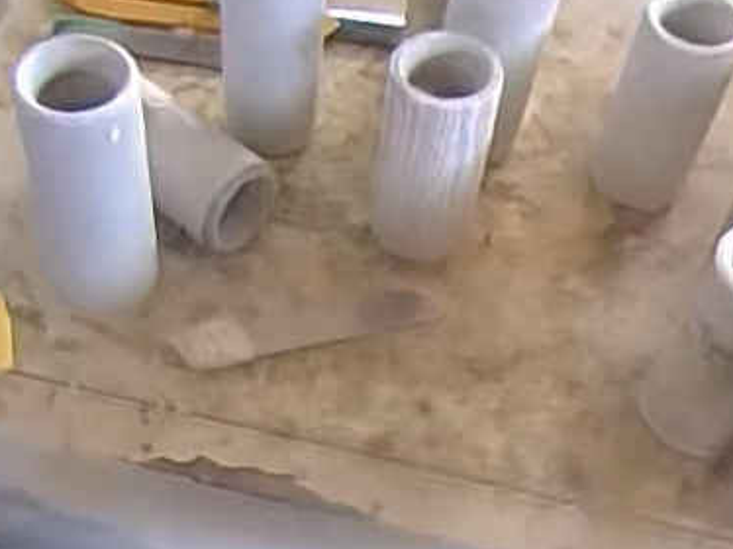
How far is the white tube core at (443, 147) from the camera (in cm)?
42.6
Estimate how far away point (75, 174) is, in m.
0.384
